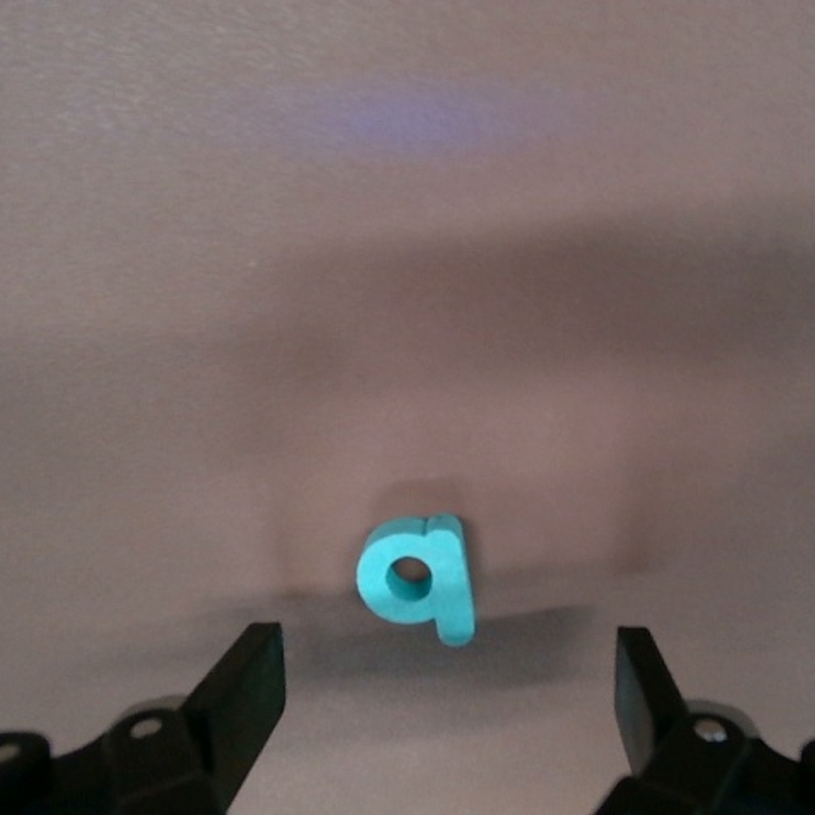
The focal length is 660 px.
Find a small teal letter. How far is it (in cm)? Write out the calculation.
Location: (438, 598)
Opposite edges: (359, 588), (469, 578)
Size in the image = sqrt((469 - 359)^2 + (588 - 578)^2) = 110 px
Physical size: about 2.5 cm
Depth = focal length * physical size / size in the image = 660 * 2.5 / 110 = 15.0 cm
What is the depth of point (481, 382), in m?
0.141
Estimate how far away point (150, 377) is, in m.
0.137
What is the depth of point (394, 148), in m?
0.124
